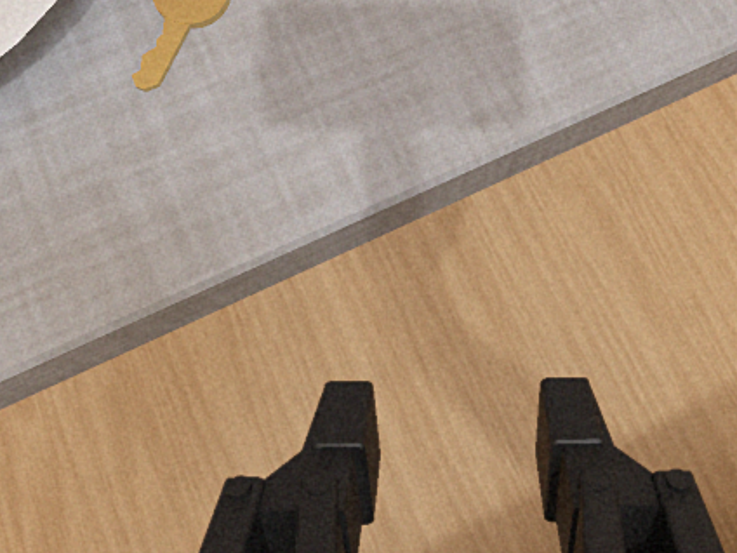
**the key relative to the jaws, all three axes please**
left: 8 cm, then up: 7 cm, then forward: 10 cm

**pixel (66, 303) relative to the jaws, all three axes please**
left: 11 cm, then up: 1 cm, then forward: 3 cm

